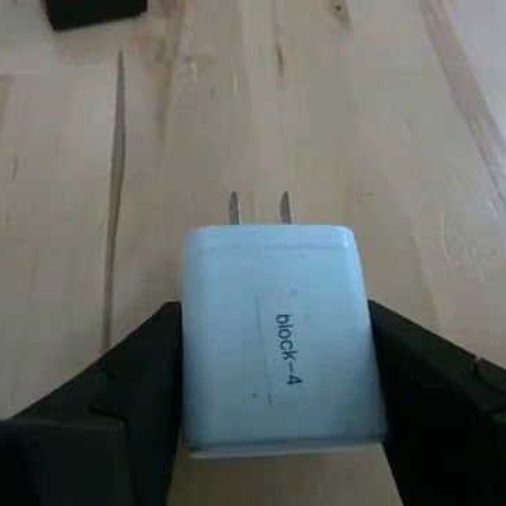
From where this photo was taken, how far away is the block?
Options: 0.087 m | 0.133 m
0.087 m
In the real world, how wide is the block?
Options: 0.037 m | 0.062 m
0.037 m
